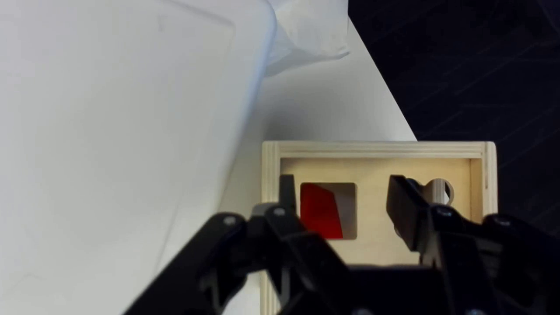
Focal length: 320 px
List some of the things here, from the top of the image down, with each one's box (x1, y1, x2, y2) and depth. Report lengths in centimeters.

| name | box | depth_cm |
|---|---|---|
| white plastic bag | [266, 0, 349, 76] | 31.9 |
| wooden box | [261, 141, 497, 315] | 20.3 |
| red block | [300, 183, 343, 239] | 19.6 |

